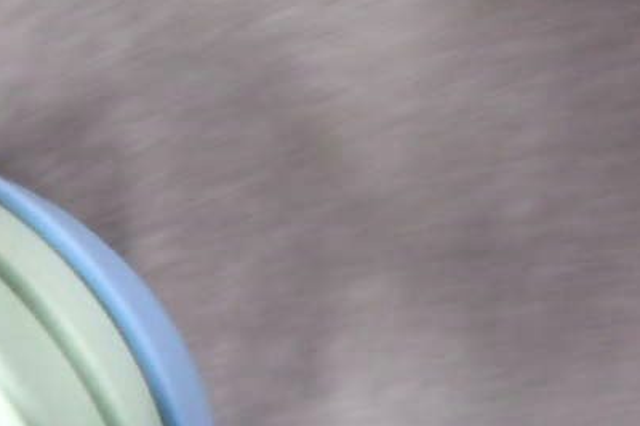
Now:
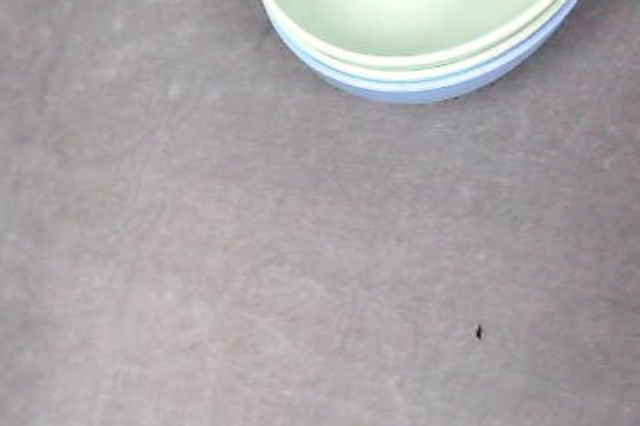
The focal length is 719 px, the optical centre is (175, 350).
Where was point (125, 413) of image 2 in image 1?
out of view
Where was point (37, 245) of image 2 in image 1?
out of view
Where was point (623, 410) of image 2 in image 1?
out of view
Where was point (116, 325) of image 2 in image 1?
out of view
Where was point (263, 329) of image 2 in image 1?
out of view
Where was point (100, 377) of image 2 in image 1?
out of view
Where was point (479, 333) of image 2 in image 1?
out of view
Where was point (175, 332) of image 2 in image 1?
out of view
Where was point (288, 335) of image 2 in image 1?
out of view
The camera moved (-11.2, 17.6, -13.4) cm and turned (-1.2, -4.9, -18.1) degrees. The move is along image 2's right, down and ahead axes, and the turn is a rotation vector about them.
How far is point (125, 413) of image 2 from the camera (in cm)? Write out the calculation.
In image 1: out of view, so can't triangulate
Depth by eye ~ 37.3 cm
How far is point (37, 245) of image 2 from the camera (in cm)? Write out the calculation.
In image 1: out of view, so can't triangulate
Depth by eye ~ 40.1 cm
